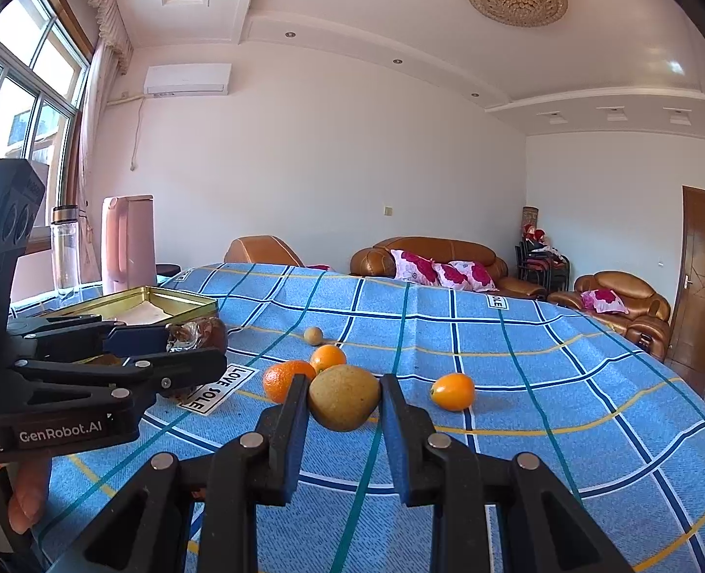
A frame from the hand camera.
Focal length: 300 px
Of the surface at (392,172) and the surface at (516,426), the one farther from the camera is the surface at (392,172).
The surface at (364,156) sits 2.86 m from the camera.
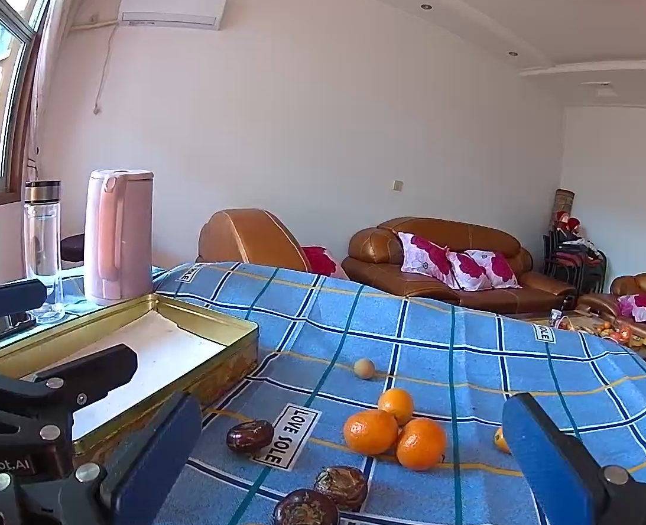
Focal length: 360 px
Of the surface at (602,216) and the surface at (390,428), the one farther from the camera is the surface at (602,216).
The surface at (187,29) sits 2.17 m from the camera.
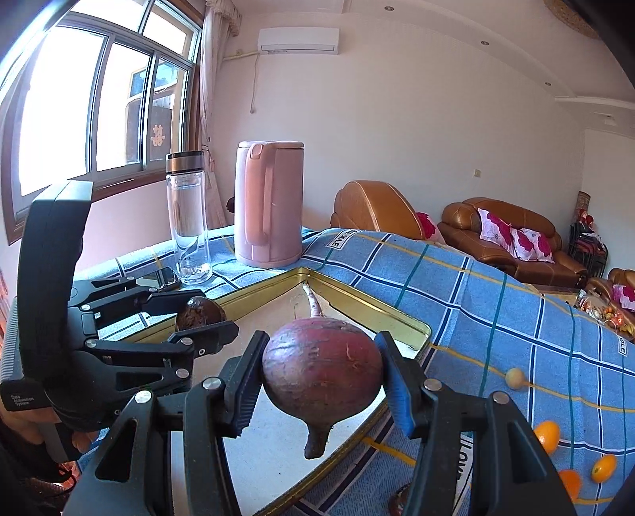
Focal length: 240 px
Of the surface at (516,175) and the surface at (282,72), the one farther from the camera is the surface at (516,175).
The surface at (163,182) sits 1.36 m from the camera.
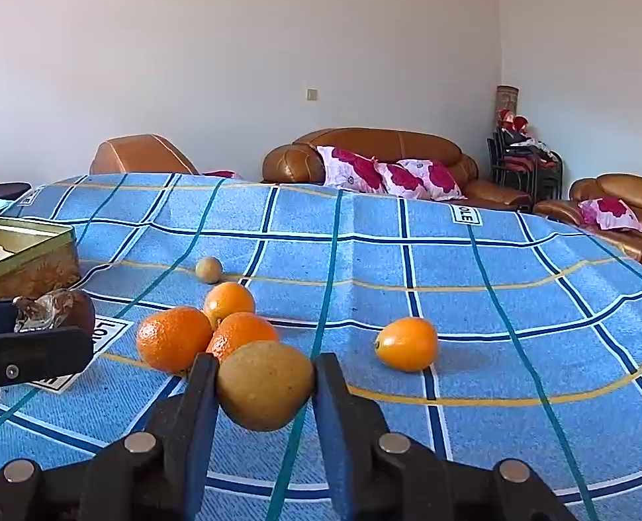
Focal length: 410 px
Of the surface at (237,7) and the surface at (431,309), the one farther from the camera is the surface at (237,7).
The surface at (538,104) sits 3.68 m from the camera.
